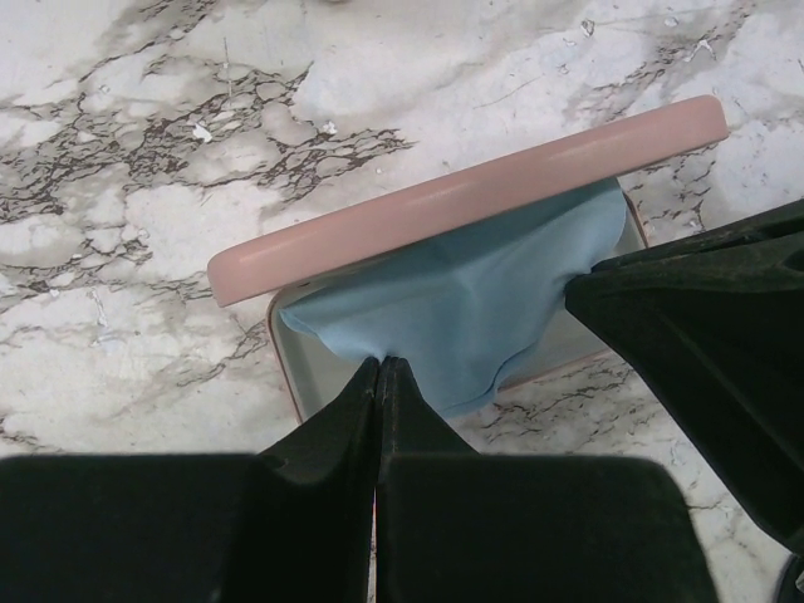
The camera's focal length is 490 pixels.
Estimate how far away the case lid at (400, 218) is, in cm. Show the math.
True span ≈ 15.3 cm
Edge pixels: (210, 281), (722, 112)
Span in the image = √((722 - 210)² + (281 - 112)²) = 539 px
Distance from the camera = focal length · true span / span in the image = 490 · 15.3 / 539 = 13.9 cm
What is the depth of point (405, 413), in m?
0.098
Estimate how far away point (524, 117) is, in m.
0.225
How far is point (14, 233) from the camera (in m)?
0.205
